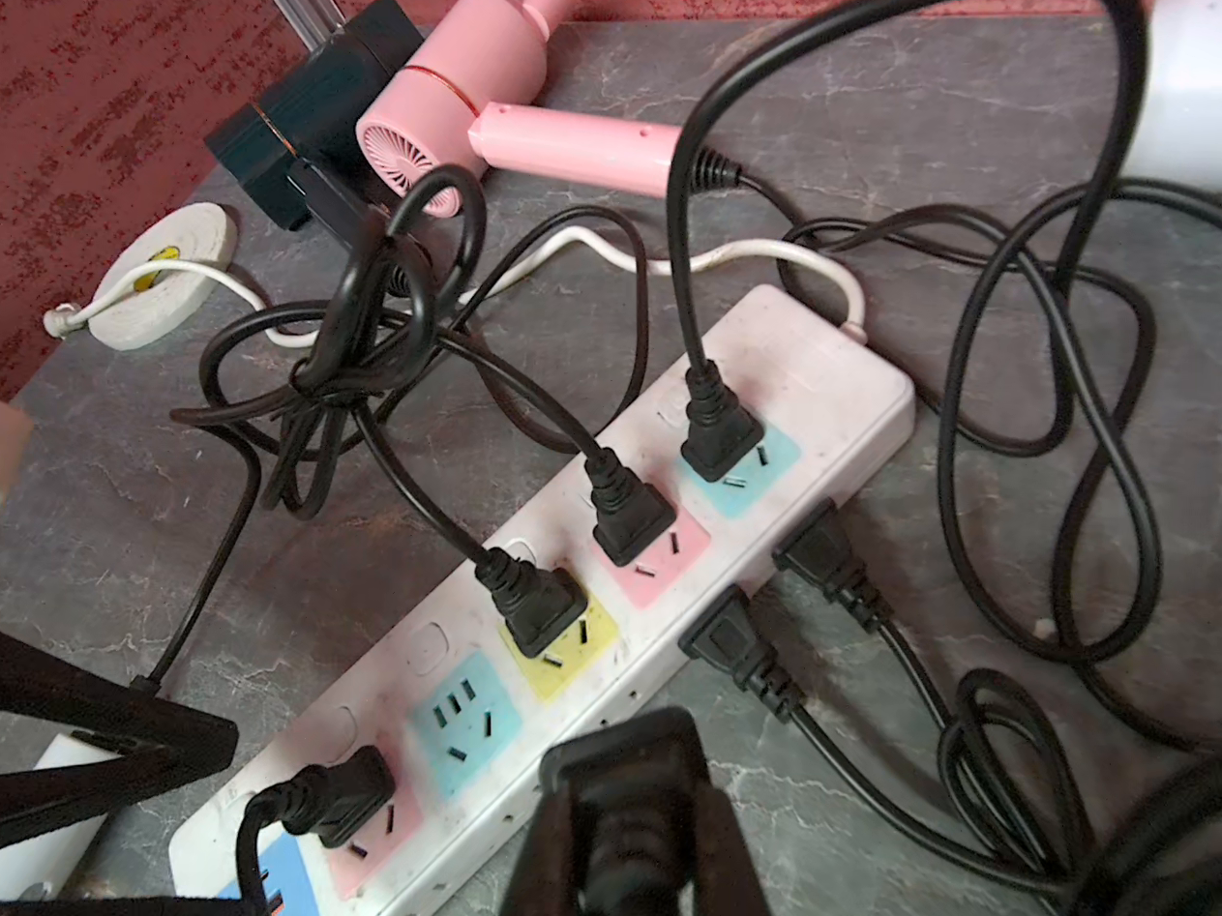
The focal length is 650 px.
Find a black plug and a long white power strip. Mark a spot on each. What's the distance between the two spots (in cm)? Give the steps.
Black plug: pixel (540, 600), depth ≈ 21.2 cm
Long white power strip: pixel (462, 708), depth ≈ 22.3 cm
Offset across the image ≈ 4.6 cm
Depth offset = 22.3 − 21.2 = 1.1 cm
Distance = √(offset across the image² + depth offset²) = √(4.6² + 1.1²) = 4.7 cm
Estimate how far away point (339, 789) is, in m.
0.202
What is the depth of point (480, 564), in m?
0.197
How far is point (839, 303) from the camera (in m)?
0.284
